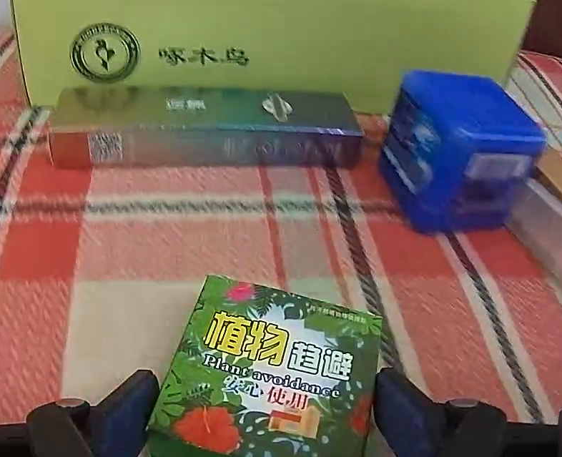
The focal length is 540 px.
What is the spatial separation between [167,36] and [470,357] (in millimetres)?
198

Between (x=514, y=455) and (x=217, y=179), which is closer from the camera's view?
(x=514, y=455)

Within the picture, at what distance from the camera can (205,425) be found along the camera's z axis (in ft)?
0.408

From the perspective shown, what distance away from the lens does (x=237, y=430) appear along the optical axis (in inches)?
4.89

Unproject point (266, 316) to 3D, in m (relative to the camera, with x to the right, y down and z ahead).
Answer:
(-0.004, 0.025, 0.149)

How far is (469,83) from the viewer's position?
22.6 centimetres

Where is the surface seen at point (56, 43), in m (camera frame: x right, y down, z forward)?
(-0.110, -0.092, 0.235)

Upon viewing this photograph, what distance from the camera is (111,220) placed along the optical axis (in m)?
0.209

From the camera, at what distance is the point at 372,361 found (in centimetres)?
14.2

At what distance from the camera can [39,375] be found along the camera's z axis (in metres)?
0.155

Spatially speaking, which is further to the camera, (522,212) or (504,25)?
(504,25)

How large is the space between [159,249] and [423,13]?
0.175 meters

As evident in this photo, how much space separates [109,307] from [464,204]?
5.90 inches

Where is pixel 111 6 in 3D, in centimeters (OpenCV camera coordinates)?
(-7.9, -10.6, 22.7)

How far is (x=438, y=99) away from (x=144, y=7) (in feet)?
0.462

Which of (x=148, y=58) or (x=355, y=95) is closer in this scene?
(x=148, y=58)

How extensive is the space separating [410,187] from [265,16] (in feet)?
0.349

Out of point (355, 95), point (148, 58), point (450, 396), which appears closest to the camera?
point (450, 396)

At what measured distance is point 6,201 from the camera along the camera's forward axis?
20.9 cm

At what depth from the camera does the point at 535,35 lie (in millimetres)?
436

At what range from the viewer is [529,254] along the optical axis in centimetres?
23.1

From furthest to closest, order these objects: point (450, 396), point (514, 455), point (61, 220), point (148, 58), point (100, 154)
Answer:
point (148, 58) > point (100, 154) > point (61, 220) > point (450, 396) > point (514, 455)

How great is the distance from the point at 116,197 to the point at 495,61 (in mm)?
216
